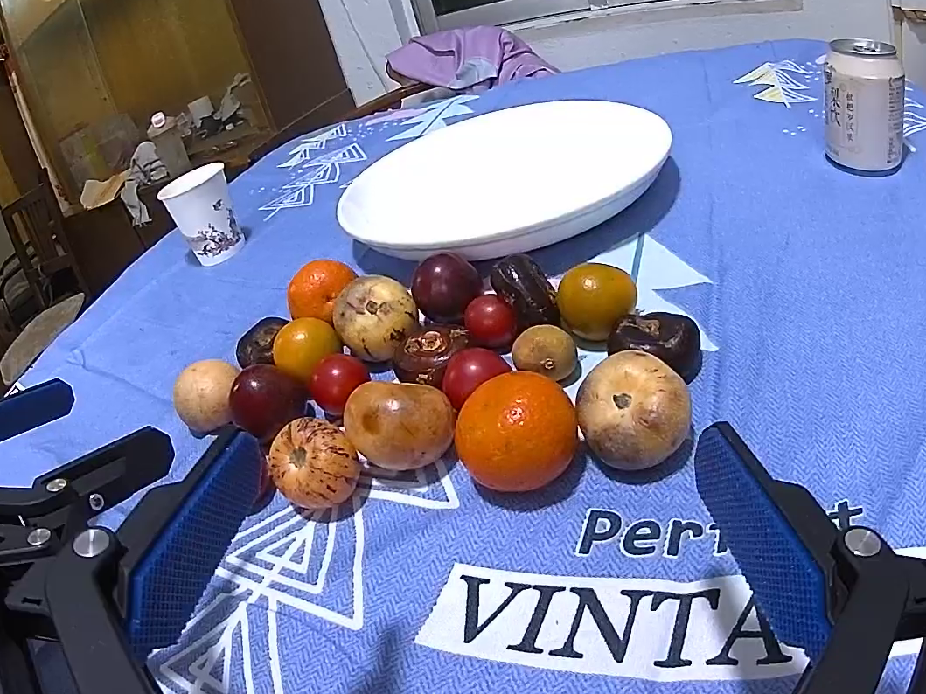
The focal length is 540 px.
To pass between the striped fruit near (312, 461) and the tan fruit near (631, 409) without going around either, which side of the striped fruit near (312, 461) should the fingers skim past, right or left?

Right

If a line-scan sensor read this frame column by column starting from the left edge, which would it capture first, the tan fruit near (631, 409) or the striped fruit near (312, 461)?

The striped fruit

